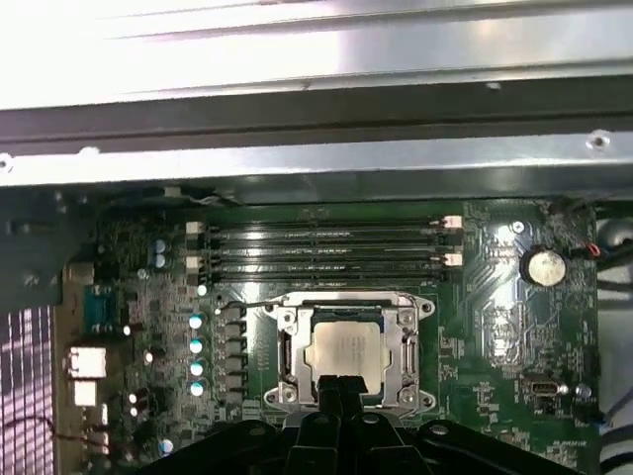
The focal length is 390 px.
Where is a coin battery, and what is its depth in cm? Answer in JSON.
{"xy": [543, 265], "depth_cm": 22.1}
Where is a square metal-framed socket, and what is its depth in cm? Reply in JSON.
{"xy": [282, 357], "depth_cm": 23.7}
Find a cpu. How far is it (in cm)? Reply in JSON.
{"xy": [346, 350], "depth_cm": 23.0}
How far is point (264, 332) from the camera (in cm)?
24.4
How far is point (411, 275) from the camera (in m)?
0.233
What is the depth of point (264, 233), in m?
0.242
